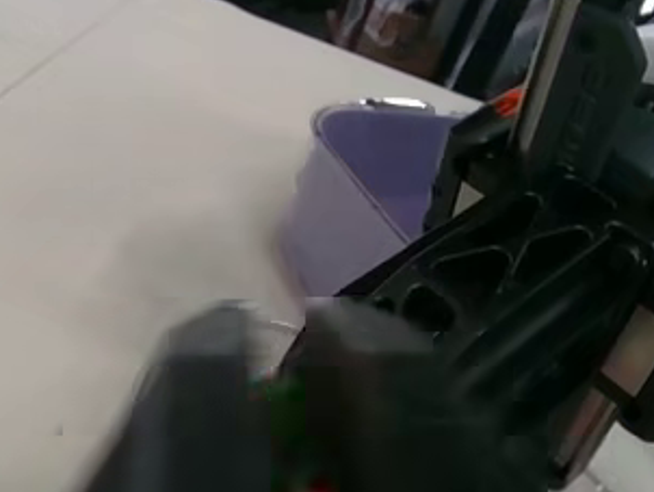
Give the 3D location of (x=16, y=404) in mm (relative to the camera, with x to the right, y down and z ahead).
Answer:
(-112, 58, 297)

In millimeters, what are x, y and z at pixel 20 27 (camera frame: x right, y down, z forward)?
(-199, -143, 538)

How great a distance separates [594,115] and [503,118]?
2.4 centimetres

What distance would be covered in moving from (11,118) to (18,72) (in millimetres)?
55

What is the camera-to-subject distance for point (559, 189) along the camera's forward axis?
139mm

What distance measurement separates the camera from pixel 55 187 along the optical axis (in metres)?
0.412

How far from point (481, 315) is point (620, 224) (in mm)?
31

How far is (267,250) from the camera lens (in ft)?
1.425

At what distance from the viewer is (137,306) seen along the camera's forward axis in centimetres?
36.5

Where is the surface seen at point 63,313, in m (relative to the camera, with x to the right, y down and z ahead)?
(-0.109, 0.028, 0.344)

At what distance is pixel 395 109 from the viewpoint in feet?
1.506

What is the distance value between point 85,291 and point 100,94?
183 millimetres

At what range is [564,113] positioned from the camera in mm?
135

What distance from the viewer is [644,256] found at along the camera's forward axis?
0.133m

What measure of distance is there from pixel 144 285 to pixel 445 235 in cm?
26.5

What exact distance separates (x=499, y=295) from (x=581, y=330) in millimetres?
14

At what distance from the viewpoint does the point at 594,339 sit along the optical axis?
0.134 m

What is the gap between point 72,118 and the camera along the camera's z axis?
1.537 feet
